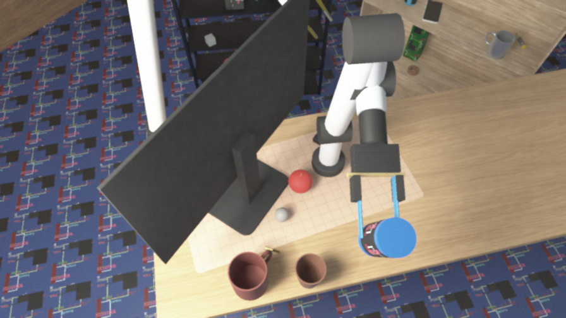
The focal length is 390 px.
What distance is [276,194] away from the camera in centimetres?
111.3

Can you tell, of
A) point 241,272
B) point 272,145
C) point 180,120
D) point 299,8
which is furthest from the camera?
point 272,145

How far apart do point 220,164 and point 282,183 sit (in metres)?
0.299

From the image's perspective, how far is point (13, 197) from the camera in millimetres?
2023

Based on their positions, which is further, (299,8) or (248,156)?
(248,156)

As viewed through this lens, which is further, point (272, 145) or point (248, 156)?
point (272, 145)

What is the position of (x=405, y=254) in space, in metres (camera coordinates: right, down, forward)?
(0.193, 0.150, 0.609)

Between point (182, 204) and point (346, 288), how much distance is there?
119.8cm

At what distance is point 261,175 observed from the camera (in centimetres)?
114.5

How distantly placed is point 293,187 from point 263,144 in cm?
15.5

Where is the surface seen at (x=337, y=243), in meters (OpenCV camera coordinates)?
(0.145, 0.229, 1.045)

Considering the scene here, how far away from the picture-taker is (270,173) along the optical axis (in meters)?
1.149

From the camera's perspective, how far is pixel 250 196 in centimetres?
106.7

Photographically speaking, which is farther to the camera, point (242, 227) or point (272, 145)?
point (272, 145)

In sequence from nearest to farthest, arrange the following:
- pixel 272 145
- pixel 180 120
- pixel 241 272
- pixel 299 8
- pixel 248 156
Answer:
1. pixel 180 120
2. pixel 299 8
3. pixel 248 156
4. pixel 241 272
5. pixel 272 145

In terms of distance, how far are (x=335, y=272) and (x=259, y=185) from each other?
0.309 meters

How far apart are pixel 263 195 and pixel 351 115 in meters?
0.374

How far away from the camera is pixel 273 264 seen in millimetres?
1016

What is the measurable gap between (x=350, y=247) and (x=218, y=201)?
386 millimetres

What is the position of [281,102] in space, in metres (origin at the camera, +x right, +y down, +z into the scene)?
(-0.004, -0.146, 1.006)

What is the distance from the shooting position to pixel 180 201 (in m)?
0.791

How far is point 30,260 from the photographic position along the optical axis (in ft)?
6.057

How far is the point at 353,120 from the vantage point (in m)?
1.265
